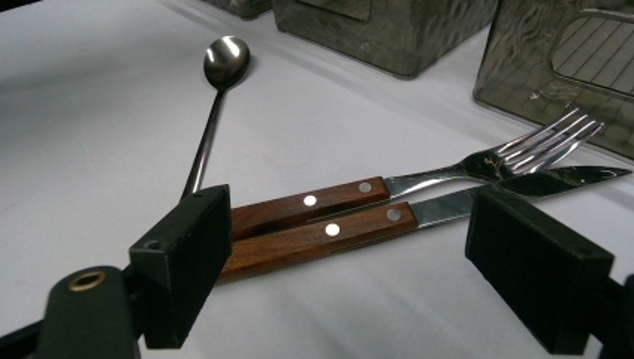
measured depth of the spot at (518, 178) (cm)	15.6
distance from camera to the spot at (208, 278) (cm)	7.9
the spot at (329, 202) distance to camera (cm)	15.1
depth to the spot at (376, 211) (cm)	14.3
less depth (the spot at (432, 138) vs the spot at (376, 81))	spot at (432, 138)
